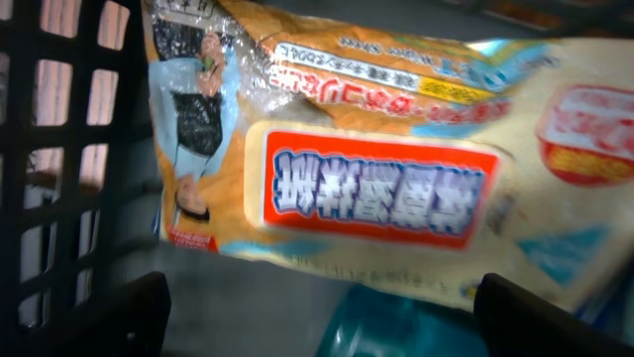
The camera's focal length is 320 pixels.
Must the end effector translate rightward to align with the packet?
yes

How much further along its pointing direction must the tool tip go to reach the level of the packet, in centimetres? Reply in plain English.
Counting only the direction the gripper points, the packet is ahead of the jaw tips by 3.6 centimetres.

